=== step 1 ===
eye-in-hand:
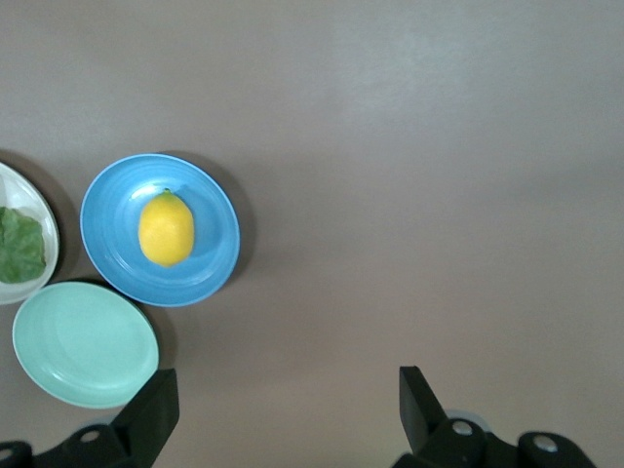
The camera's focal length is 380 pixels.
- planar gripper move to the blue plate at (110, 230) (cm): 24.5 left, 3.0 up
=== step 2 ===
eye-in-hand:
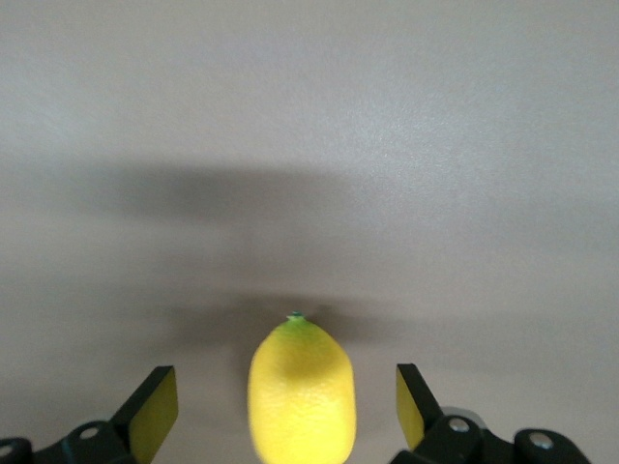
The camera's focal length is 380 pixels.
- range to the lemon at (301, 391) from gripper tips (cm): 2.7
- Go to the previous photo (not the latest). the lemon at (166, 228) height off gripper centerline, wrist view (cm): 3.7 up
